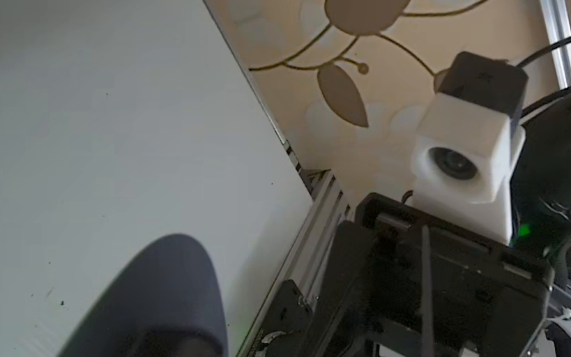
distance from camera to point [522, 323]? In cm, please.
I'd say 18.2 cm.

Would point [251, 219] be farther from the viewpoint than point [13, 215]? (yes/no)
Yes.

Could you estimate how far point [480, 19] is from the camera? In cm, please.
57.6 cm.

how far is it point [480, 19] to point [522, 323]
In cm, please.
49.8 cm or so.

Not the pixel distance, the real one: how far is point [452, 351] from point [13, 215]? In cm, please.
32.9 cm or so.

Depth-wise, point [314, 331] or point [296, 293]: which comes first?
It looks like point [314, 331] is nearer.

